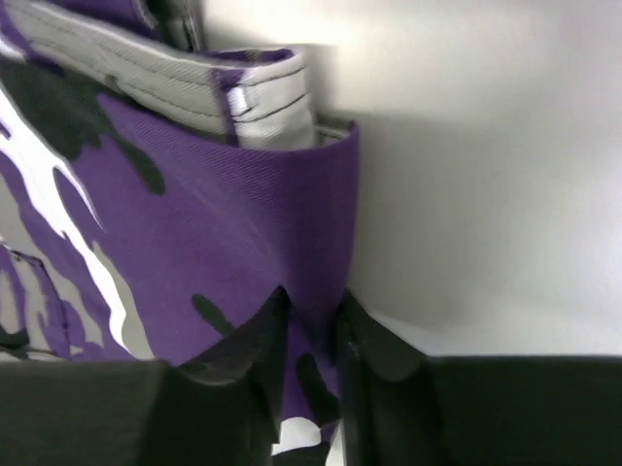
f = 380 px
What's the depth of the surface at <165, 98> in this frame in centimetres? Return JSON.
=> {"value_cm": 11.6}
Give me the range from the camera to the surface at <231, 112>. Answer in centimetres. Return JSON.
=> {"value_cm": 10.6}
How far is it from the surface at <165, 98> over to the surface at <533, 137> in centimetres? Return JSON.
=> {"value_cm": 10.3}
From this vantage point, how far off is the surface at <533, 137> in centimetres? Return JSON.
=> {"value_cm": 8.6}
